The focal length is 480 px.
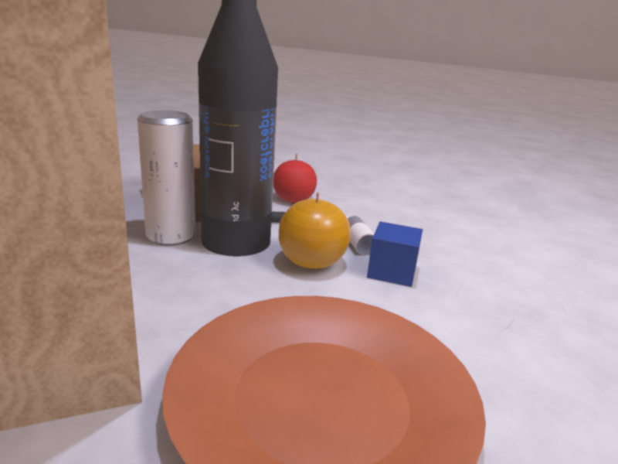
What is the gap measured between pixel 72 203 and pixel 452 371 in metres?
0.262

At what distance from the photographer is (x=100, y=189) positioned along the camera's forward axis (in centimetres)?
24.6

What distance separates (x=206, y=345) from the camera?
1.122 feet

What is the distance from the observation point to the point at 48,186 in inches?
9.32

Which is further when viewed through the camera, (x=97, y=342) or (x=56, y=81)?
(x=97, y=342)

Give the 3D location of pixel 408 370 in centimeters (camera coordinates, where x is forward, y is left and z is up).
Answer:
(34.5, -7.1, -9.9)

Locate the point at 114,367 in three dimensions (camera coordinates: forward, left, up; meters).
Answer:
(0.292, 0.118, -0.082)

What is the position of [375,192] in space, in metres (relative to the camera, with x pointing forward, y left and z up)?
(0.718, -0.099, 0.058)

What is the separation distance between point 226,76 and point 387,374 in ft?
0.935

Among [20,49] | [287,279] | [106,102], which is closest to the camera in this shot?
[20,49]

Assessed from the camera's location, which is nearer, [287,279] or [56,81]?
[56,81]

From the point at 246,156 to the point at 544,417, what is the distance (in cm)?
32.4

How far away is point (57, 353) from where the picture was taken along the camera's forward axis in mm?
275

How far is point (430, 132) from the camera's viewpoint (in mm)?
1146

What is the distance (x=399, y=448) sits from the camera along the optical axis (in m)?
0.285

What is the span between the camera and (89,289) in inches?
10.47

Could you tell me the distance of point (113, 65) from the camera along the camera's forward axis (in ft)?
6.123

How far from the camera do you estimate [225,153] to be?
456 mm

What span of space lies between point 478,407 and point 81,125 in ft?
0.910

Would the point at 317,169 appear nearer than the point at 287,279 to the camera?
No

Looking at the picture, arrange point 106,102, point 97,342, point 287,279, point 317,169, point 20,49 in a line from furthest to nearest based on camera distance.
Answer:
point 317,169 → point 287,279 → point 97,342 → point 106,102 → point 20,49

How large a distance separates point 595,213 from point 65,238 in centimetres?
71.4

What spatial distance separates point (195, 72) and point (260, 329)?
1686 millimetres
